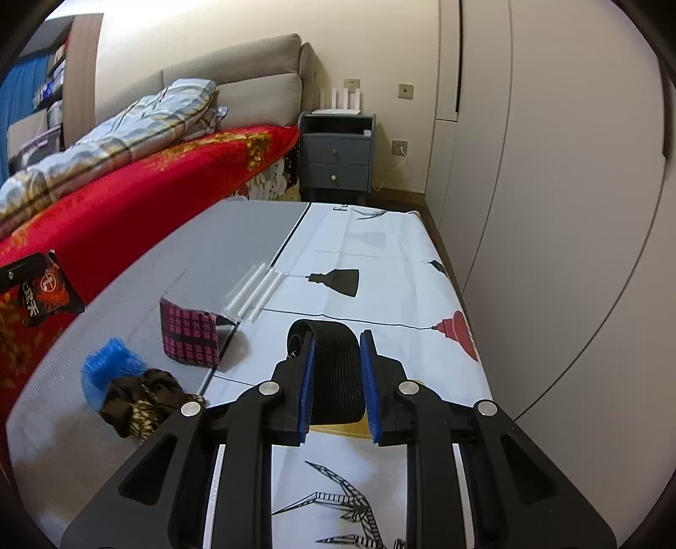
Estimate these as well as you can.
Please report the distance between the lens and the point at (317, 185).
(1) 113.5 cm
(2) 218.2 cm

1

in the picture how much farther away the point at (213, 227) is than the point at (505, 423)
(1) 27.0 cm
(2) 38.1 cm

2

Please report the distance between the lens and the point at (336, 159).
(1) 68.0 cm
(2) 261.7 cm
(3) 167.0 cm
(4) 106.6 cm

4

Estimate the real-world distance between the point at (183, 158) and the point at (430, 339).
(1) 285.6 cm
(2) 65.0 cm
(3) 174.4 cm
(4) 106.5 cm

2

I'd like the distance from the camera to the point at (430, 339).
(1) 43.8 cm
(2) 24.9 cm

2

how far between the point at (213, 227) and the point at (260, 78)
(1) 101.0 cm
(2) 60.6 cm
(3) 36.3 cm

1

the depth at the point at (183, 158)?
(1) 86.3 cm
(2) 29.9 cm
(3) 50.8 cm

3

